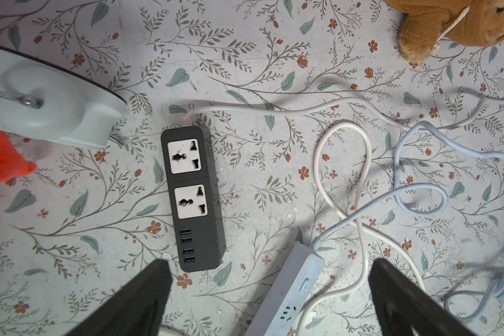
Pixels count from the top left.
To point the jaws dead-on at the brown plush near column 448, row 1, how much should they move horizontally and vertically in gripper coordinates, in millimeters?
223 millimeters to the right, 122 millimeters up
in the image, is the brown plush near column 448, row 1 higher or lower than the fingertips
Higher
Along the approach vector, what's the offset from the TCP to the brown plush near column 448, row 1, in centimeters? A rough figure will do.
Roughly 26 centimeters
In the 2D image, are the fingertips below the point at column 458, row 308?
No
